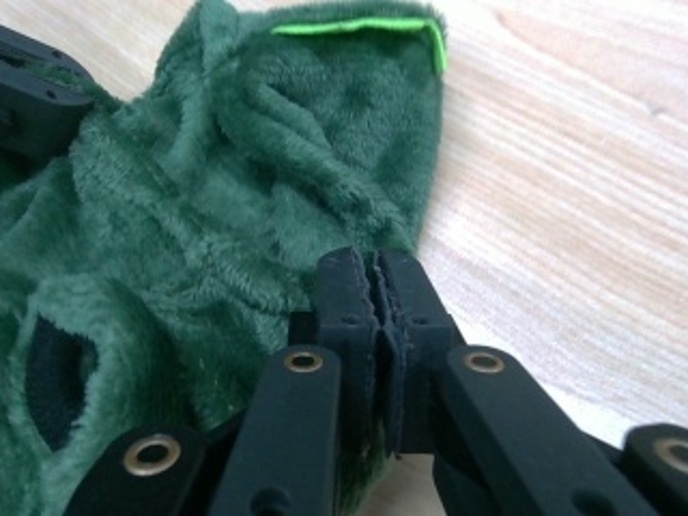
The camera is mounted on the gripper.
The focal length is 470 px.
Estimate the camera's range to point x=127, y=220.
0.111 m
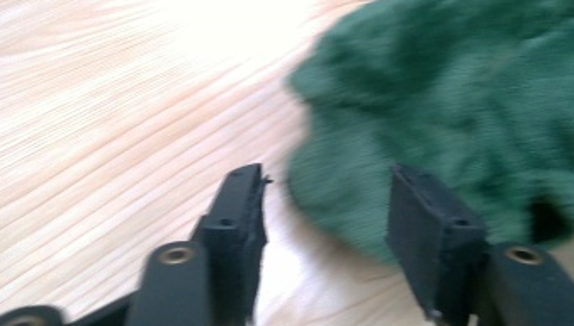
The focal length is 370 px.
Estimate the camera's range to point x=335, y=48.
0.148 m
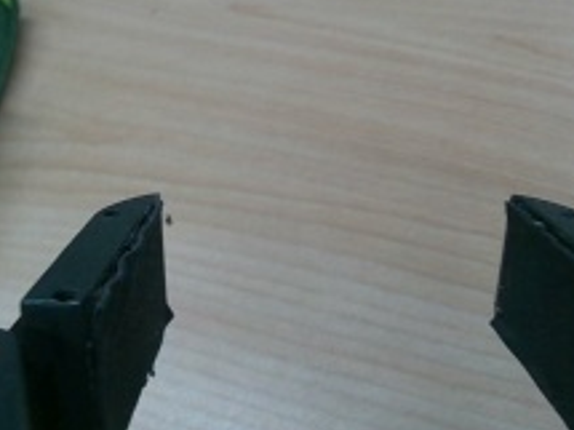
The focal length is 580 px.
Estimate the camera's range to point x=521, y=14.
0.238 m
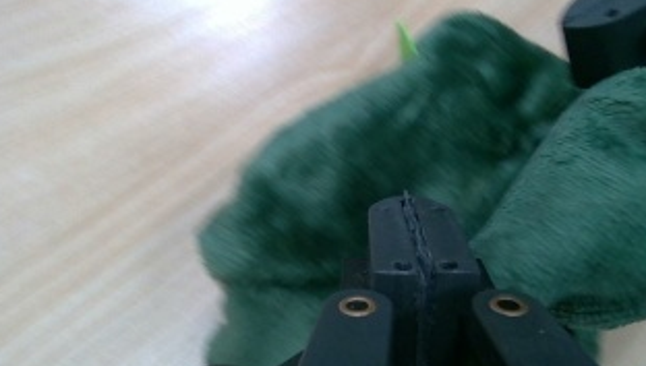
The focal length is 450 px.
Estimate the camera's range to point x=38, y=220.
0.191 m
